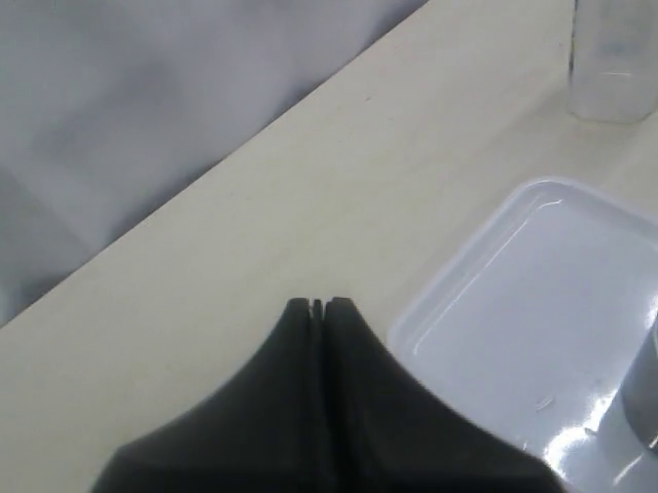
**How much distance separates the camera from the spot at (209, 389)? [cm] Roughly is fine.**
Around 36 cm.

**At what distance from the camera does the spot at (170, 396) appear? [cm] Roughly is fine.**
Estimated at 36 cm.

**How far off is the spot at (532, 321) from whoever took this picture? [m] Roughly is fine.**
0.32 m.

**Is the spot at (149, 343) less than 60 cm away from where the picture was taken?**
Yes.

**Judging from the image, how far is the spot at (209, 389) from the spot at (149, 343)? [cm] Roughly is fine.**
It comes to 7 cm.

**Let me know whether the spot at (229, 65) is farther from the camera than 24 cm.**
Yes.

